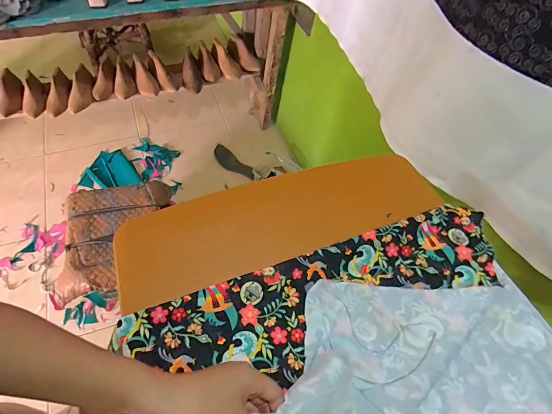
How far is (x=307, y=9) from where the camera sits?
1034 mm

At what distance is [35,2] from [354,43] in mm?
853

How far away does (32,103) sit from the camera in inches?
43.99

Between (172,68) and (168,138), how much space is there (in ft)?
1.002

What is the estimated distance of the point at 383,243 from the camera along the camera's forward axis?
0.450 metres

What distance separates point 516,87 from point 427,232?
23.8 cm

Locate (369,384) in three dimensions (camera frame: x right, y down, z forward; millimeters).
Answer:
(99, 192, 366)

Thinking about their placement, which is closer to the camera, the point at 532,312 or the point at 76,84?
the point at 532,312

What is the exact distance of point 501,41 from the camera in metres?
0.481

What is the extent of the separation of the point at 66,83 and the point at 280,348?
148.2cm

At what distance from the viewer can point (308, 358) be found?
36.7cm

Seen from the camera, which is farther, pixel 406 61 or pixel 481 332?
pixel 406 61

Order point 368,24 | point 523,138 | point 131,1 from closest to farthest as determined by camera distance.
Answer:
point 523,138
point 368,24
point 131,1

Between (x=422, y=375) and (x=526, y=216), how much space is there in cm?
34.1

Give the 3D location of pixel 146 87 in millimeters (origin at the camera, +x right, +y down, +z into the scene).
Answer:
(-512, -470, 1234)

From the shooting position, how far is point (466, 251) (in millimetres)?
473

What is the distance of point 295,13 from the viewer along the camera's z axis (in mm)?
1049

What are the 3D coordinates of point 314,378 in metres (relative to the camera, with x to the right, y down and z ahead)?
(0.036, 0.168, 0.325)

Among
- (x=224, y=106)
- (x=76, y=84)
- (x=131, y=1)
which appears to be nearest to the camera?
(x=131, y=1)

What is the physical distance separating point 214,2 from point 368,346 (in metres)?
0.992

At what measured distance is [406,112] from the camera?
0.659 m

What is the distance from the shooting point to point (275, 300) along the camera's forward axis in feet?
1.293

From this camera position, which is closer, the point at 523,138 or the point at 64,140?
the point at 523,138
